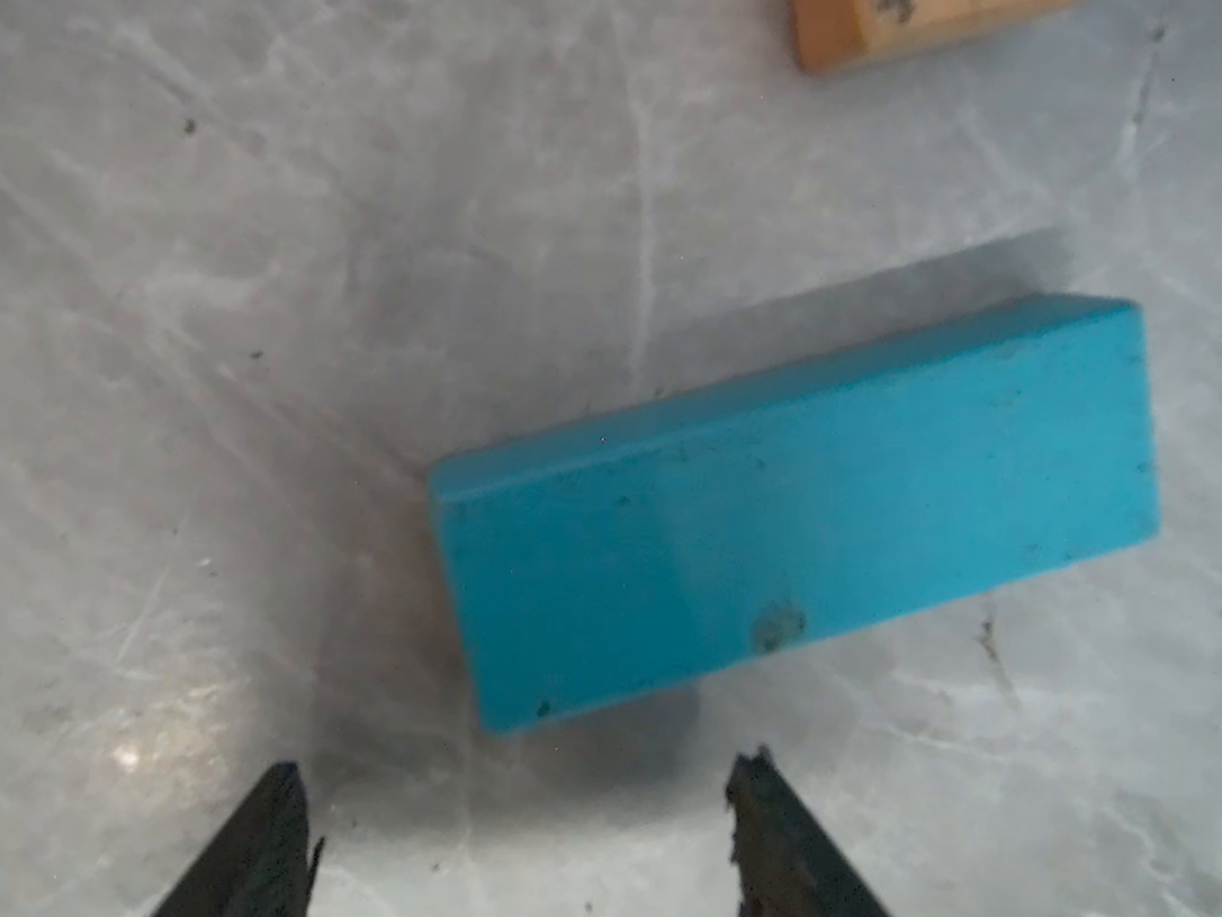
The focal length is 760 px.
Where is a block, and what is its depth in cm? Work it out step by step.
Location: (722, 523)
Endpoints: (453, 602), (1147, 411)
Size in the image = sqrt((1147 - 453)**2 + (602 - 411)**2) = 720 px
True size ~ 8.8 cm
Depth = focal length * true size / size in the image = 760 * 8.8 / 720 = 9.3 cm
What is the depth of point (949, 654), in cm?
11.5
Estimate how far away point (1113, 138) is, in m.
0.103
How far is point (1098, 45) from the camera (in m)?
0.101
